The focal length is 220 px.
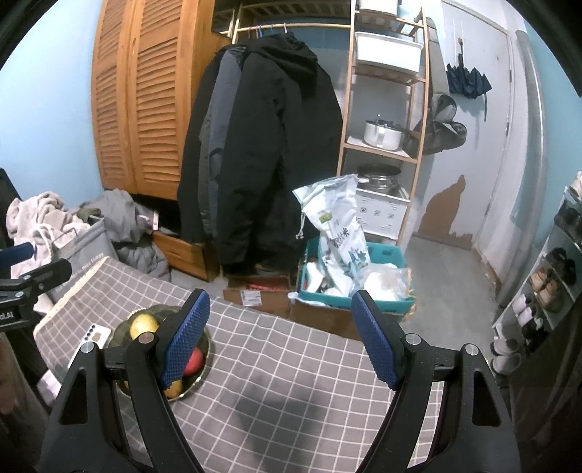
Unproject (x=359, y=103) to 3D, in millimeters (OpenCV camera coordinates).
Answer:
(357, -607, 856)

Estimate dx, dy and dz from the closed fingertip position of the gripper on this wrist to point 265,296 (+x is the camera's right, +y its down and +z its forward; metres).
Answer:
(-0.063, 0.200, 0.714)

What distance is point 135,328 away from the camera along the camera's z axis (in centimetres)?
37.3

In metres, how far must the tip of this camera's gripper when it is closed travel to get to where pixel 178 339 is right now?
0.07

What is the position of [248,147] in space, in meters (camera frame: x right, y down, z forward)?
(-0.091, -0.242, 0.579)

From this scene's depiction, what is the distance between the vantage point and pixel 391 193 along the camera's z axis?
0.79m

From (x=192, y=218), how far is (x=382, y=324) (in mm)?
759

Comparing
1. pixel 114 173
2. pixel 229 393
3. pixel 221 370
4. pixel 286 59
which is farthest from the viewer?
pixel 114 173

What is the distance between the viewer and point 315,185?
1.902 ft

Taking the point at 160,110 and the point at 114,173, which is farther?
the point at 114,173

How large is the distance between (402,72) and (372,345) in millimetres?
849

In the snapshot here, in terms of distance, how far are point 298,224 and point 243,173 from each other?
229 mm

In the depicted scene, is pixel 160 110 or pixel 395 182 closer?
pixel 160 110

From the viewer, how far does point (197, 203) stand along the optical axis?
720 mm

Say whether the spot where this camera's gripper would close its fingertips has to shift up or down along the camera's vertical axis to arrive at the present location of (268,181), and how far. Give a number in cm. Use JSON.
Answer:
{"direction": "up", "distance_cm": 19.1}

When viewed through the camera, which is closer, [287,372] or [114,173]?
[287,372]

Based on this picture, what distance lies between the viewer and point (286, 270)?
1.01 meters

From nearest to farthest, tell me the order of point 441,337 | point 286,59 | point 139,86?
point 286,59 < point 139,86 < point 441,337

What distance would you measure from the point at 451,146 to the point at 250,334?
0.91m

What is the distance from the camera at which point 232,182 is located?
1.970 feet

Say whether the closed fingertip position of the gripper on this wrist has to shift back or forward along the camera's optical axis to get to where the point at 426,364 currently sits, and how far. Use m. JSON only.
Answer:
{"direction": "back", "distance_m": 0.074}

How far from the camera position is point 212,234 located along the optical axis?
0.75 meters

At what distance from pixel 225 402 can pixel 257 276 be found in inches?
26.10

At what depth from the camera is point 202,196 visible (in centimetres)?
68.7

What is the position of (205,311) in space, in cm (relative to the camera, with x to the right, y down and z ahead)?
(-3.8, 3.9, 10.5)

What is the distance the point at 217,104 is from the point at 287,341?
662mm

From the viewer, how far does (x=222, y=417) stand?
0.28 meters
